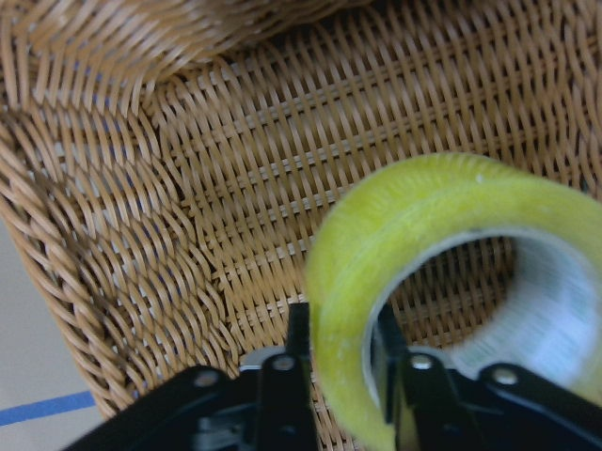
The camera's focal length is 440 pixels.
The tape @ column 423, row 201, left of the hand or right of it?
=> It's right for the tape @ column 423, row 201.
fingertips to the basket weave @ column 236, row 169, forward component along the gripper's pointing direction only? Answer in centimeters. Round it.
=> Roughly 6 centimeters.
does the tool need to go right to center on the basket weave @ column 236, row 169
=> No
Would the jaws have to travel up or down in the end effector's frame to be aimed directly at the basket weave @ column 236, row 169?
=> It's up in the gripper's frame.
